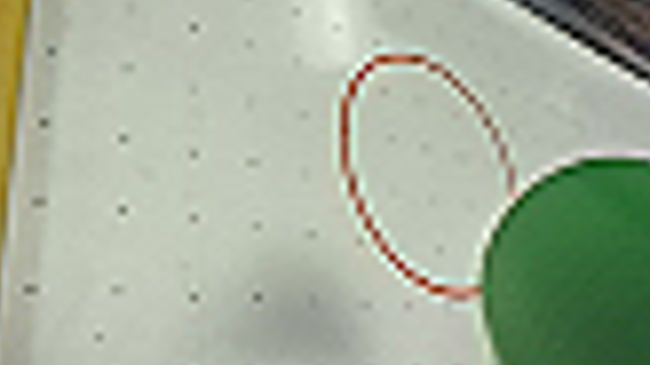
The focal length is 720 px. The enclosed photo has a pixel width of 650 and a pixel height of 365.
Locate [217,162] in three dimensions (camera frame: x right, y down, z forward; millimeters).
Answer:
(-38, -8, 265)

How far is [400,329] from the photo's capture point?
29.5cm

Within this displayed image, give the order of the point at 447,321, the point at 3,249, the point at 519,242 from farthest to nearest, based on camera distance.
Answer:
the point at 447,321
the point at 3,249
the point at 519,242

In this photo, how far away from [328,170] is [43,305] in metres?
0.123

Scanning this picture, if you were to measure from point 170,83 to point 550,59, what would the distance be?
0.279m

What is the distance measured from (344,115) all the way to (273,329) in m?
0.101

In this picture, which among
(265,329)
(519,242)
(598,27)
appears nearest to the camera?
(519,242)

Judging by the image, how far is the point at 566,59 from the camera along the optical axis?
46.4cm

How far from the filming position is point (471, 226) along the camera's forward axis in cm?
34.5

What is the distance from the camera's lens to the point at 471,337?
322mm

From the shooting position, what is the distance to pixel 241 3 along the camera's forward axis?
0.297m

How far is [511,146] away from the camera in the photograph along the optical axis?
1.278ft

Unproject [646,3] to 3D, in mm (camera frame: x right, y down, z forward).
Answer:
(209, -116, 443)

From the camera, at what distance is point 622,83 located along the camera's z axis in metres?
0.510

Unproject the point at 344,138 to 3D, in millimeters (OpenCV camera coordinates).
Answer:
(9, -19, 310)

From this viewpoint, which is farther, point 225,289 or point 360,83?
point 360,83

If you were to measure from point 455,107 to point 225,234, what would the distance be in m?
0.161

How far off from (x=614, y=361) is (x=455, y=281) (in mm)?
221

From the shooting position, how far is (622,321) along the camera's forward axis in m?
0.110

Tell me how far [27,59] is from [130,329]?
3.53 inches

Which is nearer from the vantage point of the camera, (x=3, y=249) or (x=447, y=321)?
(x=3, y=249)

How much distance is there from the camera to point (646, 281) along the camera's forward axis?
4.39 inches

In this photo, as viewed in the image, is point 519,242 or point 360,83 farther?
point 360,83
